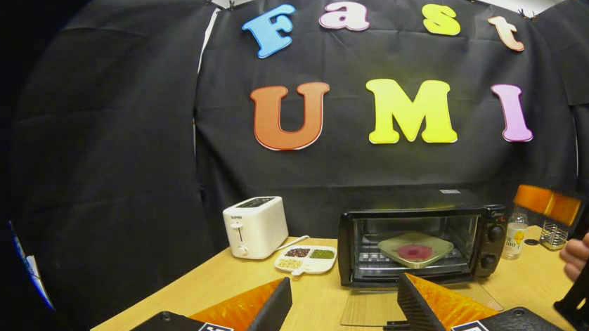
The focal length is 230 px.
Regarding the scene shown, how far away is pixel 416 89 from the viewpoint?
0.700m

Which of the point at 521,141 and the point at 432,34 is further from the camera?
the point at 432,34

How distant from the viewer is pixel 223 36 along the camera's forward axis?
0.859m

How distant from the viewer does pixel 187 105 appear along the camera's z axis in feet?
2.698

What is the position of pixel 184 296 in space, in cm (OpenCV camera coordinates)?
(-26.3, 30.4, 36.9)

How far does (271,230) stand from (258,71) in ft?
2.271

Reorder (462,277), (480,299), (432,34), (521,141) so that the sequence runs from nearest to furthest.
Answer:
(480,299) → (462,277) → (521,141) → (432,34)

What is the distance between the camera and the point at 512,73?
512 millimetres

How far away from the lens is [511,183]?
1.762 ft

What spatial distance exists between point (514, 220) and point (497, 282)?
0.576 feet

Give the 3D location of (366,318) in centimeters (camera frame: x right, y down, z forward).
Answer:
(10.4, 29.1, 27.9)

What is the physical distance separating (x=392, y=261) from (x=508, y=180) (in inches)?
24.50

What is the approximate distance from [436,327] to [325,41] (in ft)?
3.245

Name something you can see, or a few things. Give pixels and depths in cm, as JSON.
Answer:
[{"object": "white toaster", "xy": [256, 227], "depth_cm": 55.1}, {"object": "electric oven", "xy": [419, 247], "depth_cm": 40.0}, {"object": "bottle", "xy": [515, 232], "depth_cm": 29.9}, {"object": "divided dish", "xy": [305, 258], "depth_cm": 51.6}]

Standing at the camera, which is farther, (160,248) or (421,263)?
(160,248)

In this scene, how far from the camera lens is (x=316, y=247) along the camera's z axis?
58.6 cm

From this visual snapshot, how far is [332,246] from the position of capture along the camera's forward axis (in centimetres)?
61.7

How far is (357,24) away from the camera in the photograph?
0.755 meters
